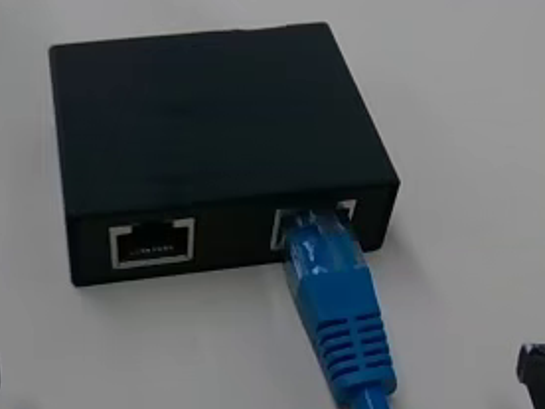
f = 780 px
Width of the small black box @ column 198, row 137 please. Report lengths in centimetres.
Approximately 5.4 cm.

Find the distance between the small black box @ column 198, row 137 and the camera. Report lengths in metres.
Approximately 0.132 m.

